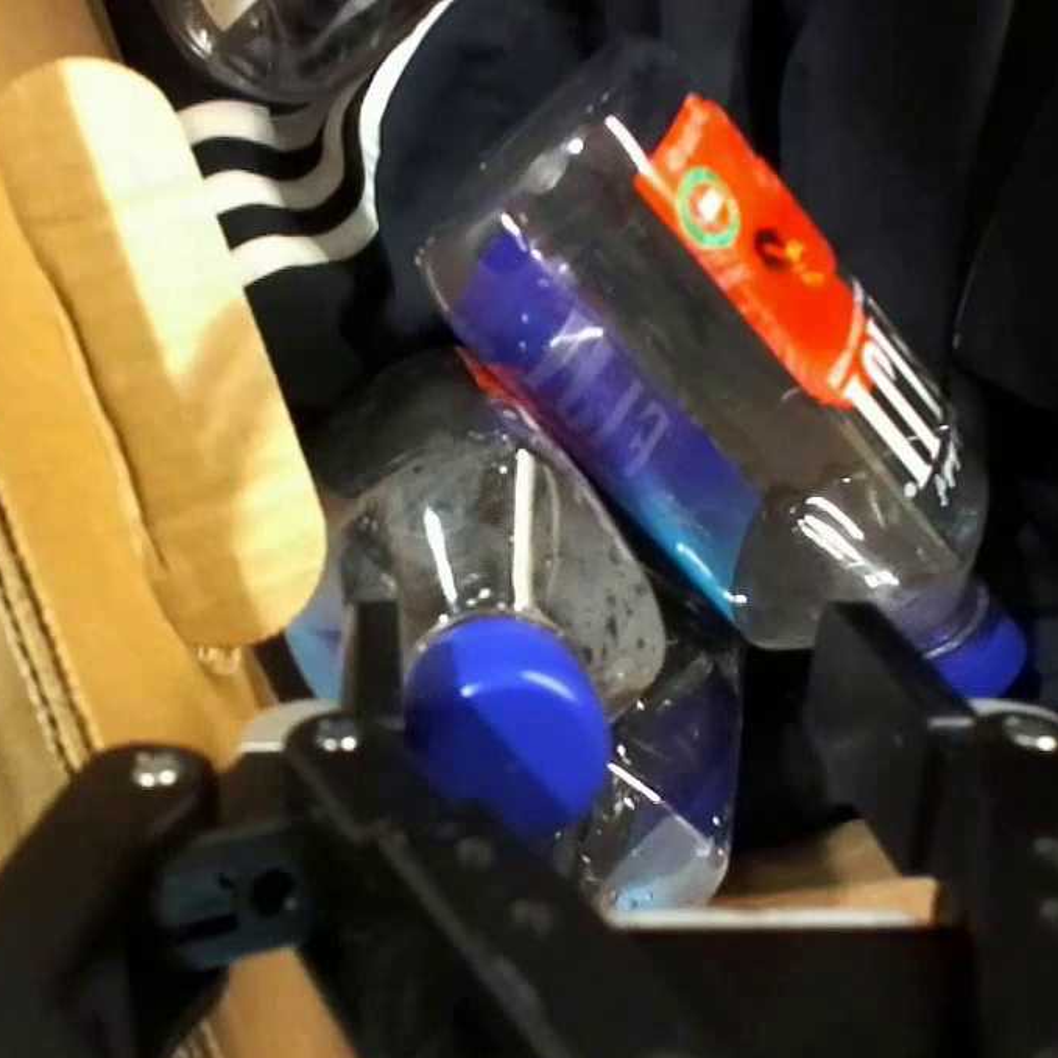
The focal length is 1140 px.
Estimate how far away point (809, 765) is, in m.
0.308
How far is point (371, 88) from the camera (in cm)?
29.3
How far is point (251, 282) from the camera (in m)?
0.291
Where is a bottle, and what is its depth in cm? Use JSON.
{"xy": [648, 298], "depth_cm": 22.9}
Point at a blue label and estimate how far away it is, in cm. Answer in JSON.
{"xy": [622, 426], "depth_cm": 24.7}
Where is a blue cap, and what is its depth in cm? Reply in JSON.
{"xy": [504, 711], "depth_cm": 16.1}
